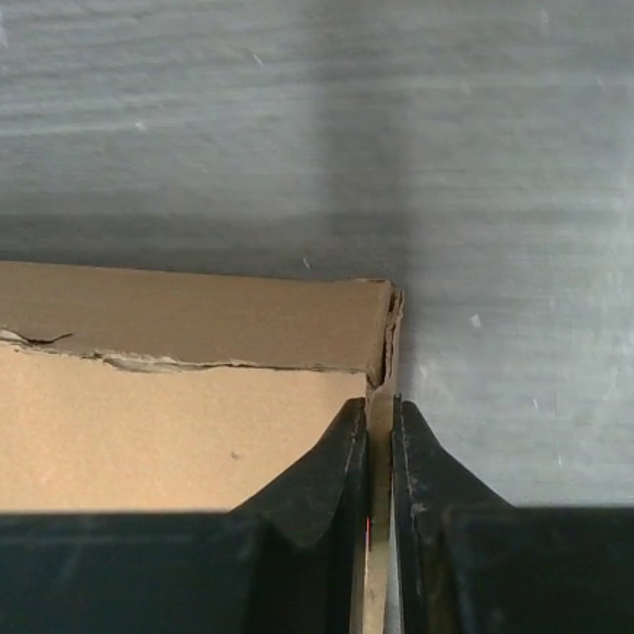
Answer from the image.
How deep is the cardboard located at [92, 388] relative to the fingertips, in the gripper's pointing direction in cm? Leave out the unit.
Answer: 2.5
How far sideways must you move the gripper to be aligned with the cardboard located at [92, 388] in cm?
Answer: left by 9.4
